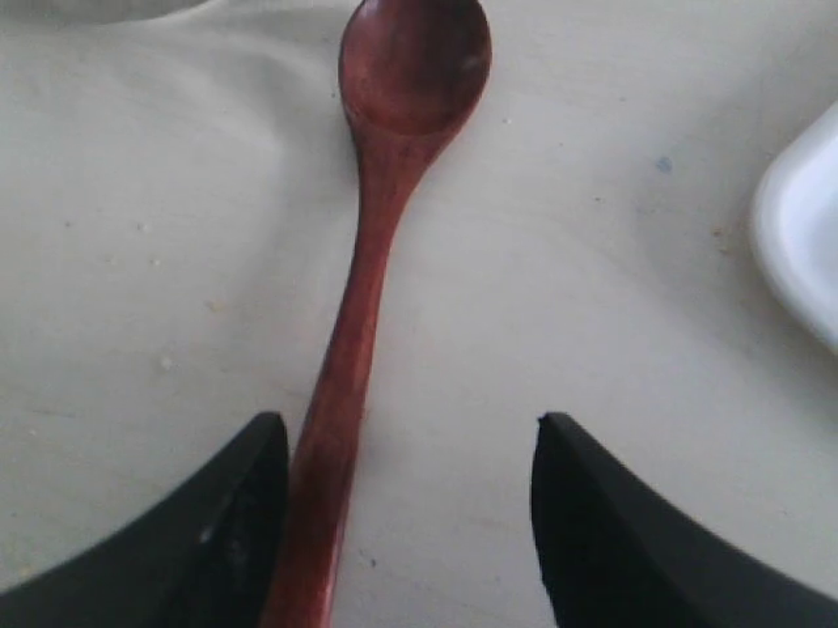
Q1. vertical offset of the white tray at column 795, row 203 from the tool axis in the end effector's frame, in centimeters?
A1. 3.3 up

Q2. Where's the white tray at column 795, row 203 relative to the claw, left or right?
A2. right

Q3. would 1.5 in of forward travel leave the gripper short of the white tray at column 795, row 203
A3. Yes.

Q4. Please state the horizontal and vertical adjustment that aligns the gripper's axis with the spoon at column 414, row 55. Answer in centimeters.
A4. 0.1 right, 6.9 up

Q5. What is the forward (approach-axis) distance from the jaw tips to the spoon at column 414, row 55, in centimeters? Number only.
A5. 9.5

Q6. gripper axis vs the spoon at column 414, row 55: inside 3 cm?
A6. No.

